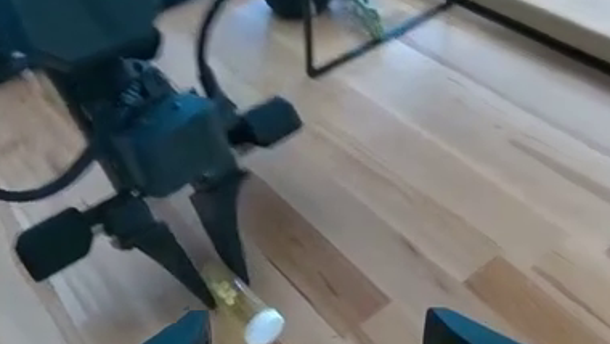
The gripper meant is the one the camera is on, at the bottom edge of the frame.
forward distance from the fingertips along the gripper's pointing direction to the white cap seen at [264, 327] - 18.5 centimetres
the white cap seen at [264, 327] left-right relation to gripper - left
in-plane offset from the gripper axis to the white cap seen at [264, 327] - 1.9 centimetres left, 10.7 centimetres down
